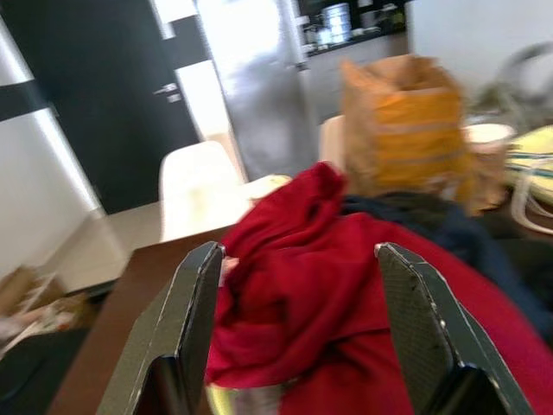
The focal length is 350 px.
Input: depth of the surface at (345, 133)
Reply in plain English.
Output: The surface at (345, 133) is at a depth of 24.9 in.
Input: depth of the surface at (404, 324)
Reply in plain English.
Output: The surface at (404, 324) is at a depth of 3.5 in.
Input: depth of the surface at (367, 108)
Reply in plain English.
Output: The surface at (367, 108) is at a depth of 20.0 in.
